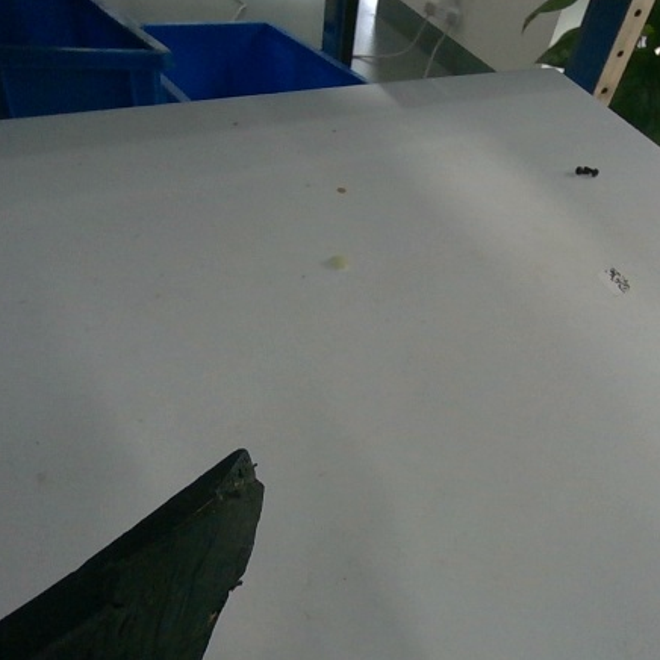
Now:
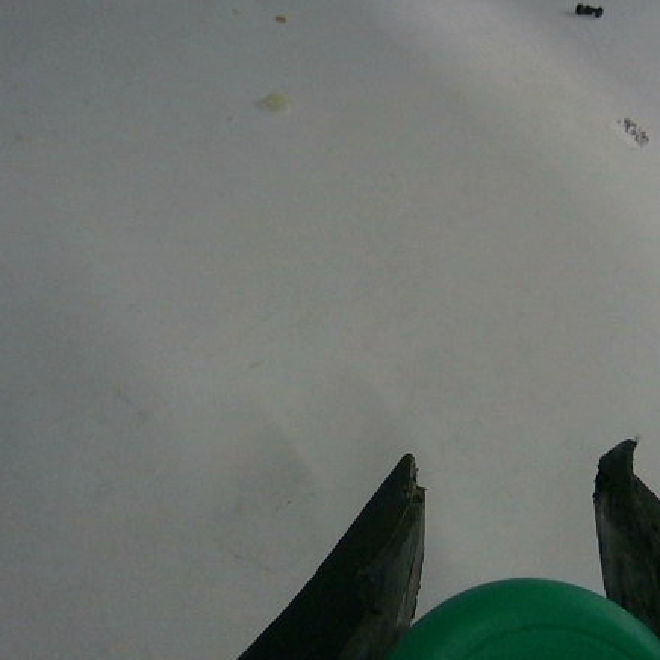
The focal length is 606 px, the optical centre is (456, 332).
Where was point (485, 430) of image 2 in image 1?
[486, 530]
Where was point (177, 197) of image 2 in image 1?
[267, 343]
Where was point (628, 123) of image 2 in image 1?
[614, 272]
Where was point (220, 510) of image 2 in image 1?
[298, 584]
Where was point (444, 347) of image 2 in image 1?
[458, 464]
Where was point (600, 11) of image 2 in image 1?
[596, 171]
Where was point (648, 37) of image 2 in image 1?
[636, 192]
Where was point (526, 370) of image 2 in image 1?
[519, 483]
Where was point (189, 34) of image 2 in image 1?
[274, 206]
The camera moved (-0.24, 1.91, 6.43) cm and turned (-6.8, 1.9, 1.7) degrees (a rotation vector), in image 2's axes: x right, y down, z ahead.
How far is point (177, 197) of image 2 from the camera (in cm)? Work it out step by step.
Same point in image 1: (267, 343)
Lens distortion: small
With the camera's turn undone = (267, 343) rotated by (6.8, -1.9, -1.7) degrees = (243, 277)
Disparity in y = 277 − 197 = 80 px
Pixels from centre = 277 − 332 = -55 px
Depth = (focal length × move down − pixels from centre × move ahead) / disparity = (606 × 1.91 − (-55) × 6.43) / 80 = (1157.46 − (-353.65)) / 80 = 1511.11 / 80 = 18.9 cm
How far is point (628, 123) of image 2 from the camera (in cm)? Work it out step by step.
Same point in image 1: (614, 272)
Lens distortion: small
With the camera's turn undone = (614, 272) rotated by (6.8, -1.9, -1.7) degrees = (593, 194)
Disparity in y = 194 − 123 = 71 px
Pixels from centre = 194 − 332 = -138 px
Depth = (focal length × move down − pixels from centre × move ahead) / disparity = (606 × 1.91 − (-138) × 6.43) / 71 = (1157.46 − (-887.34)) / 71 = 2044.8 / 71 = 28.8 cm
